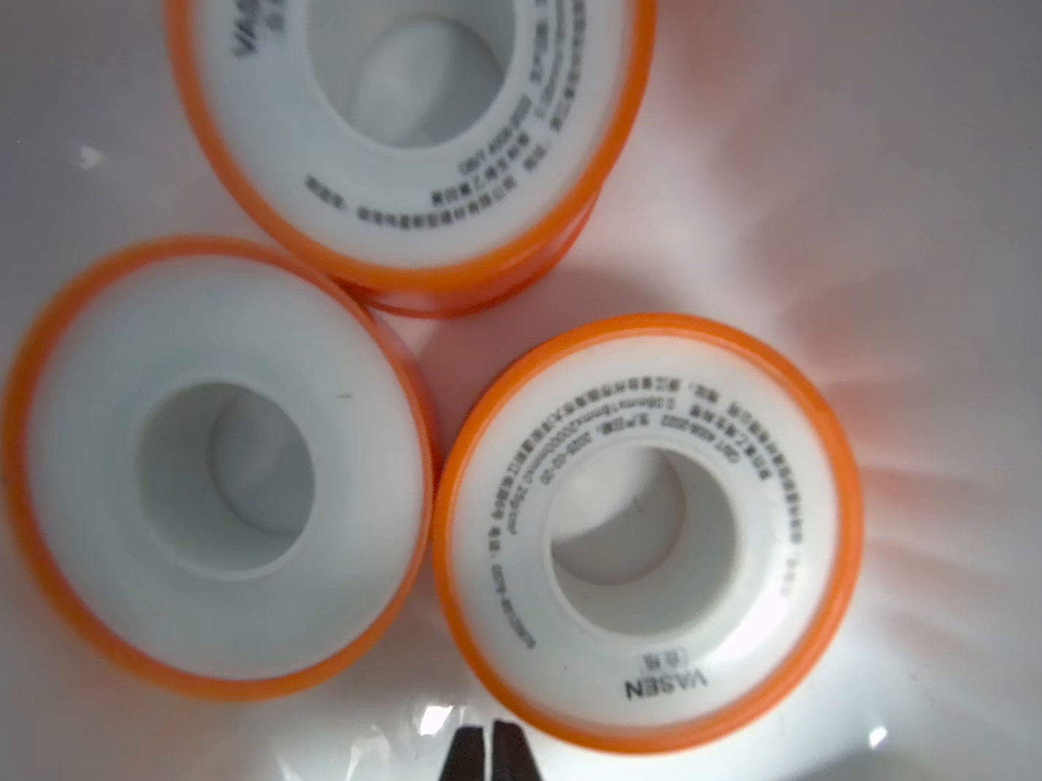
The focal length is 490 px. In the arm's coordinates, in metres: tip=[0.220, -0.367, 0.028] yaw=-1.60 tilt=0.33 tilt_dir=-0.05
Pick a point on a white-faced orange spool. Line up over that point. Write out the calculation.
White-faced orange spool: at (227, 570)
Where the gripper would land: (486, 685)
Offset right in the image ≈ -0.046 m
Offset up in the image ≈ 0.033 m
Image right, in the arm's axes = (cos(yaw), sin(yaw)) = (cos(-1.60), sin(-1.60)) = (-0.029, -1.000)
Image up, in the arm's axes = (-sin(yaw), cos(yaw)) = (1.000, -0.029)
Move = offset right × image right + offset up × image up = -0.046 × (-0.029, -1.000) + 0.033 × (1.000, -0.029) = (0.034, 0.045) m
Goal = tip + move = (0.220, -0.367) + (0.034, 0.045) = (0.254, -0.322) m
Length of the move = √(0.034² + 0.045²) = 0.056 m
Lined up already (within 0.02 m)? 0.056 ≥ 0.02, so no
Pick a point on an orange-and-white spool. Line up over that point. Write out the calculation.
Orange-and-white spool: at (412, 124)
Where the gripper would land: (486, 685)
Offset right in the image ≈ -0.013 m
Offset up in the image ≈ 0.109 m
Image right, in the arm's axes = (cos(yaw), sin(yaw)) = (cos(-1.60), sin(-1.60)) = (-0.029, -1.000)
Image up, in the arm's axes = (-sin(yaw), cos(yaw)) = (1.000, -0.029)
Move = offset right × image right + offset up × image up = -0.013 × (-0.029, -1.000) + 0.109 × (1.000, -0.029) = (0.109, 0.010) m
Goal = tip + move = (0.220, -0.367) + (0.109, 0.010) = (0.329, -0.357) m
Length of the move = √(0.109² + 0.010²) = 0.109 m
Lined up already (within 0.02 m)? 0.109 ≥ 0.02, so no
